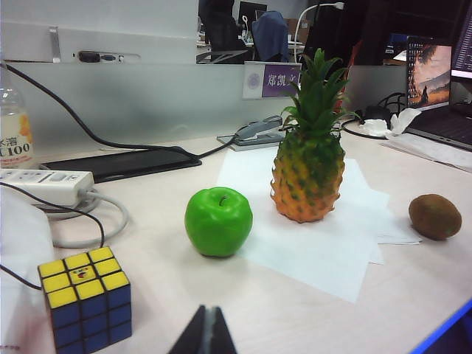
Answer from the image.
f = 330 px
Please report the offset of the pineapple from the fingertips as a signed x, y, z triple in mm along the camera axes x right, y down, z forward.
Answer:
(94, -44, 344)
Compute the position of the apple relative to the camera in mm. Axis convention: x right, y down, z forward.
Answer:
(-26, 39, 361)
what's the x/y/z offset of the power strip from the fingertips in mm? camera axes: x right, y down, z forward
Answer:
(-225, -25, 333)
